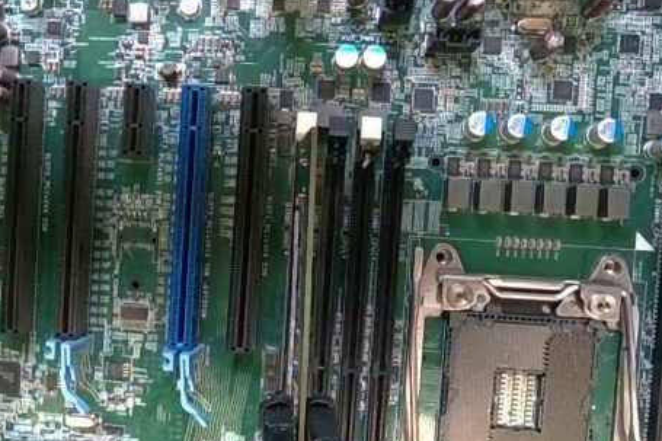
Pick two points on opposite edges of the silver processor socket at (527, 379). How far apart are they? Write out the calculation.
True size ~ 7.5 cm
Edge pixels: (407, 372), (638, 386)
Size in pixels = sqrt((638 - 407)**2 + (386 - 372)**2) = 231 px
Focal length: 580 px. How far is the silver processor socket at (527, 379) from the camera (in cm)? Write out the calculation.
Depth = focal length * true size / size in pixels = 580 * 7.5 / 231 = 18.8 cm
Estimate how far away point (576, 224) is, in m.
0.192
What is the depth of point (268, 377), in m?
0.202
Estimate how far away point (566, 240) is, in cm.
19.3
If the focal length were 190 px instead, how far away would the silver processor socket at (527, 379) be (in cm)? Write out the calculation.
Depth = focal length * true size / size in pixels = 190 * 7.5 / 231 = 6.2 cm
